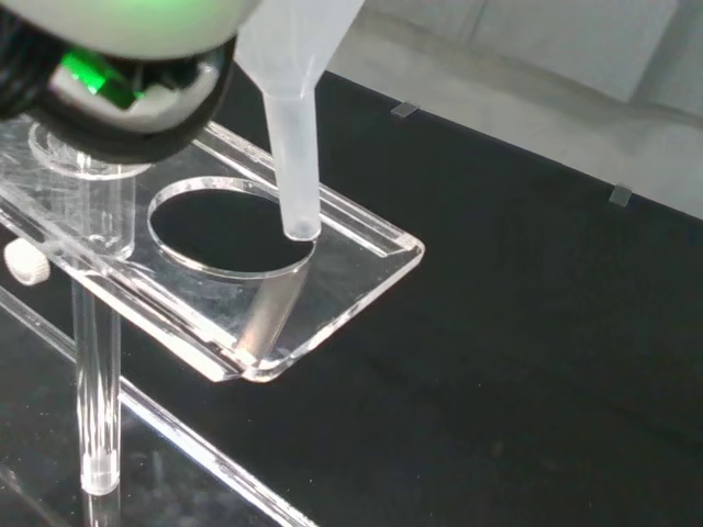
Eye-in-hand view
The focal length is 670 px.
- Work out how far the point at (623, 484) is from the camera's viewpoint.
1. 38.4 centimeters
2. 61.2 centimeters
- 1
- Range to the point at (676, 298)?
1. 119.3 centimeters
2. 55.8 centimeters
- 2
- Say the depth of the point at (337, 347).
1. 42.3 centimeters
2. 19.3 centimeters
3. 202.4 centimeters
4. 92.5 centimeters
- 1
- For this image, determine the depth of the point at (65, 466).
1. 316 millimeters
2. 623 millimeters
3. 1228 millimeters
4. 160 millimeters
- 1
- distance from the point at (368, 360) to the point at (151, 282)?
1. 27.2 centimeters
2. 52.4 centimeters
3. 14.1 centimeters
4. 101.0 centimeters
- 1
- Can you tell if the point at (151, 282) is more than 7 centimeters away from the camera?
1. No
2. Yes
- 2
